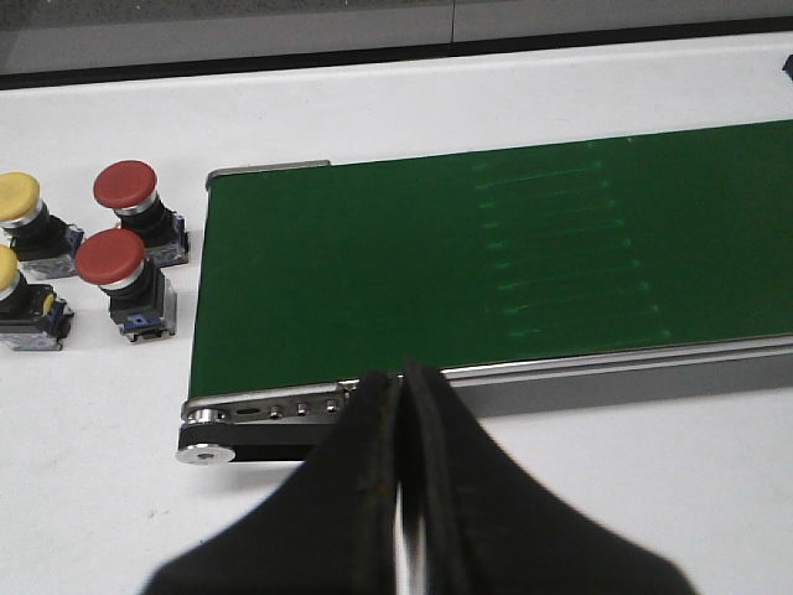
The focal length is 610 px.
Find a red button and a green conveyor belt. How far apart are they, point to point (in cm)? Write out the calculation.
Red button: pixel (125, 185), depth ~ 37.7 cm
Green conveyor belt: pixel (615, 244), depth ~ 34.9 cm
Offset across the image ~ 29.3 cm
Depth offset = 37.7 - 34.9 = 2.8 cm
Straight-line distance = sqrt(offset across the image**2 + depth offset**2) = sqrt(29.3**2 + 2.8**2) = 29.4 cm
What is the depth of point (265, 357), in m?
0.317
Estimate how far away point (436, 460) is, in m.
0.079
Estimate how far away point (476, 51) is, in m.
0.555
